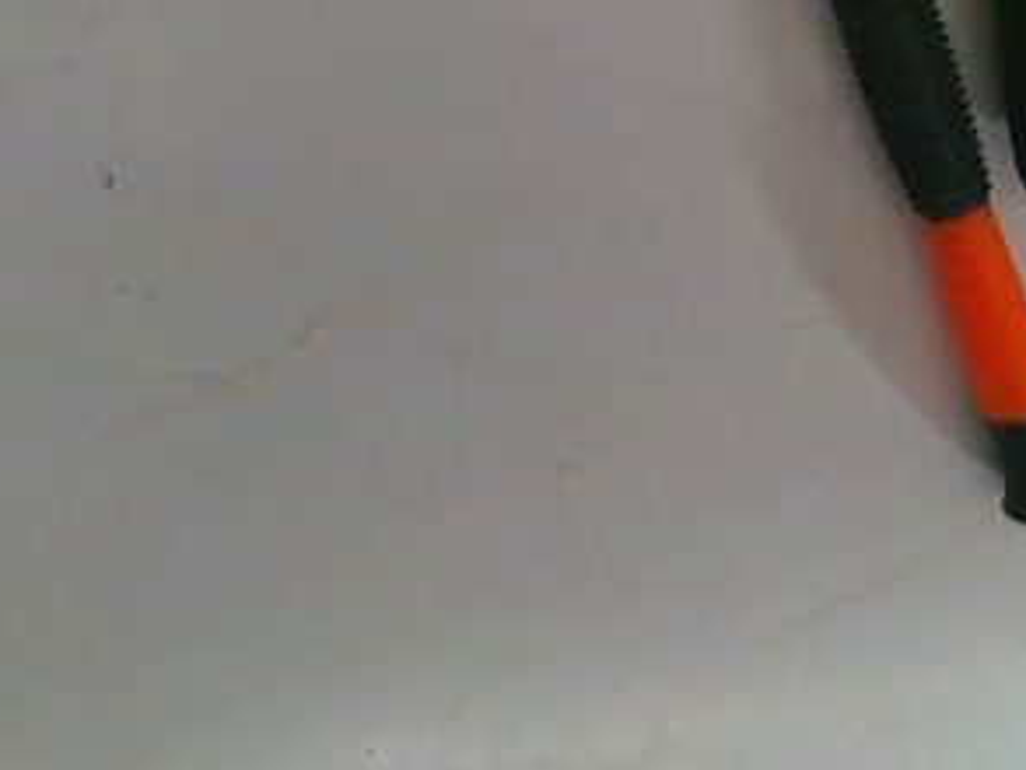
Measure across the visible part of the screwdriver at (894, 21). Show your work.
Real span: about 1.4 cm
Edges: (842, 40), (937, 6)
Apparent span = sqrt((937 - 842)^2 + (40 - 6)^2) = 101 px
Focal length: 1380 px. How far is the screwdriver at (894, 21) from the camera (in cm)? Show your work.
Depth = focal length * real span / apparent span = 1380 * 1.4 / 101 = 19.1 cm
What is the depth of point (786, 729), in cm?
21.5
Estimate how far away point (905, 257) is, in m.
0.202
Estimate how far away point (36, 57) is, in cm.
17.9
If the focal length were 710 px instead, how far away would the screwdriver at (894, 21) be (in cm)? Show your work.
Depth = focal length * real span / apparent span = 710 * 1.4 / 101 = 9.8 cm
